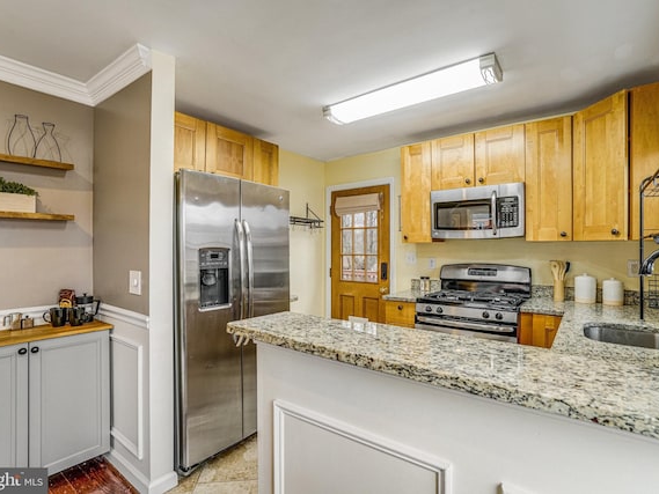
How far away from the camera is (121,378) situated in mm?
2199

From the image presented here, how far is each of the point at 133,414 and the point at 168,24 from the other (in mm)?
2161

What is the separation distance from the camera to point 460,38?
1.80 metres

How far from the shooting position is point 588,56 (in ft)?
6.39

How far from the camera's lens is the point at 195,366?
2.12 m

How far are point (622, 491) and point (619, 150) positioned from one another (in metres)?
2.41

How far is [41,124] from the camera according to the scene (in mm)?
2290

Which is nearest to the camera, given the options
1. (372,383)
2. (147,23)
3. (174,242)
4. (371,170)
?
(372,383)

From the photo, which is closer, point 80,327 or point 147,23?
point 147,23

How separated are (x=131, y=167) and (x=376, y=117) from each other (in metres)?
1.88

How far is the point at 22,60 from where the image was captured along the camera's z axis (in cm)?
208

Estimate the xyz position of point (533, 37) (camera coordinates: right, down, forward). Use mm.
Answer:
(1073, -1103, 1786)

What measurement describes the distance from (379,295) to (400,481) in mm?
2997

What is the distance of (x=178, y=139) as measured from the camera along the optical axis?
256 cm

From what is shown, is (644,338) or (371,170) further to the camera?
(371,170)

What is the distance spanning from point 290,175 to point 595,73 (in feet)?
9.20

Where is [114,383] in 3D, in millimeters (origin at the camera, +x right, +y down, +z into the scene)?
(-1390, 883, 2266)

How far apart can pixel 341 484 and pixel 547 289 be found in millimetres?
2660

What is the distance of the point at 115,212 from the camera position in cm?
226

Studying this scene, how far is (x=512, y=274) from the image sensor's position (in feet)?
9.99

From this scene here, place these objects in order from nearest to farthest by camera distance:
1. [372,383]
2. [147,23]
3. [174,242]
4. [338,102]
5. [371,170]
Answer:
[372,383] < [147,23] < [174,242] < [338,102] < [371,170]

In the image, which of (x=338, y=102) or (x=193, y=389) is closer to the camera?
(x=193, y=389)

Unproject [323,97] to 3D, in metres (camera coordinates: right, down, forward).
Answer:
(-0.04, -1.11, 2.56)
